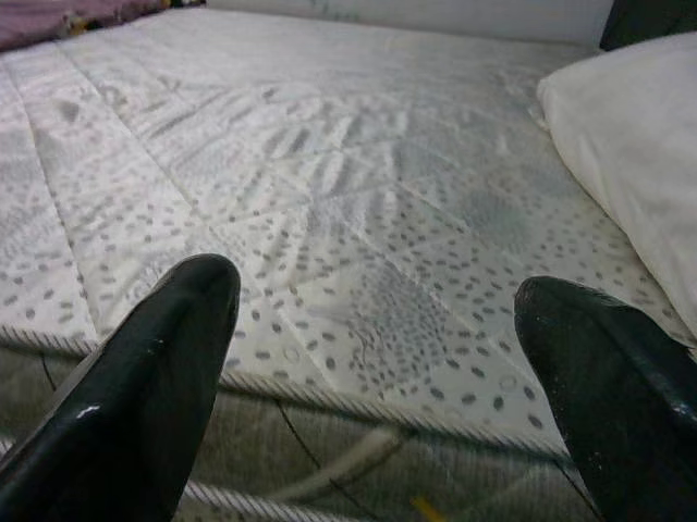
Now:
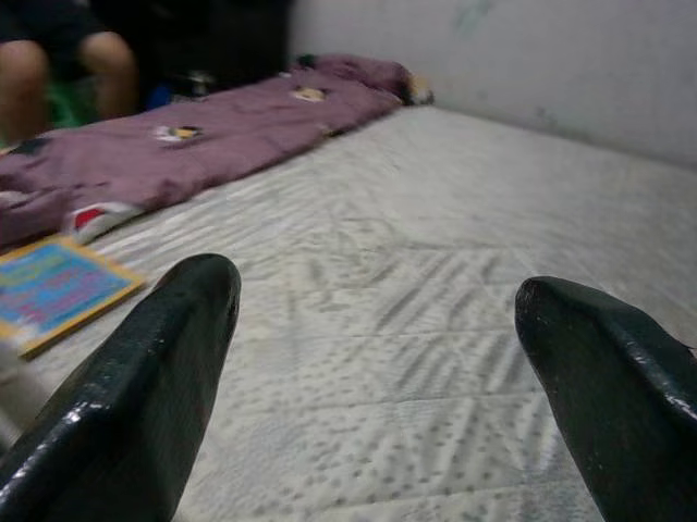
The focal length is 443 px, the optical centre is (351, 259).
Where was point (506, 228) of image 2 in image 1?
[286, 71]
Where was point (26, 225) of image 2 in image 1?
out of view
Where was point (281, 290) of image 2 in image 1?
[23, 129]
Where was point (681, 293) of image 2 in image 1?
[441, 92]
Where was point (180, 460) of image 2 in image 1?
on the gripper
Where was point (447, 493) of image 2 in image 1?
[231, 221]
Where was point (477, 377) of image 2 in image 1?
[260, 153]
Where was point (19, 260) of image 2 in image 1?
out of view
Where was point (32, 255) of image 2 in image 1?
out of view
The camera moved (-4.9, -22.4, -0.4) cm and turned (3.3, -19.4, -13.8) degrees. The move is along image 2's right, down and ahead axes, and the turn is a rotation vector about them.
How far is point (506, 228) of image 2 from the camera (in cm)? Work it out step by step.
Same point in image 1: (286, 71)
Lens distortion: small
With the camera's turn undone = (286, 71) rotated by (-3.3, 19.4, 13.8) degrees = (480, 104)
Parallax in y = 104 - 228 = -124 px
Pixels from centre = 104 - 259 = -155 px
Depth = (focal length · move down - pixels from centre · move ahead) / parallax = (443 · (-22.4) - (-155) · (-0.4)) / (-124) = (-9923.2 - 62) / (-124) = -9985.2 / (-124) = 80.5 cm
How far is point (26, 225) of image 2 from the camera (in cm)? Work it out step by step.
Same point in image 1: out of view, so can't triangulate
Depth ≈ 62.3 cm
